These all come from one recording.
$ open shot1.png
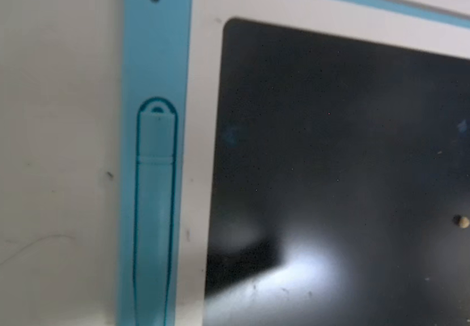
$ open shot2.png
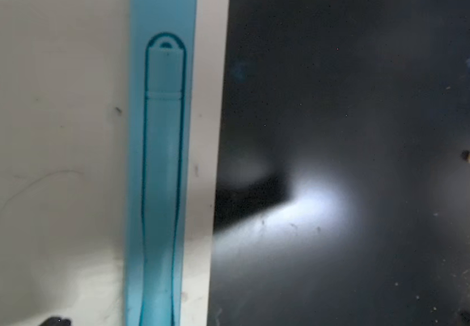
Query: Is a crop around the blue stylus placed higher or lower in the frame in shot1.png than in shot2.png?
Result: lower
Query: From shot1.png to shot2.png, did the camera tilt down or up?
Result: down
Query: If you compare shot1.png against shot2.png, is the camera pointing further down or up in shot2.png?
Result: down
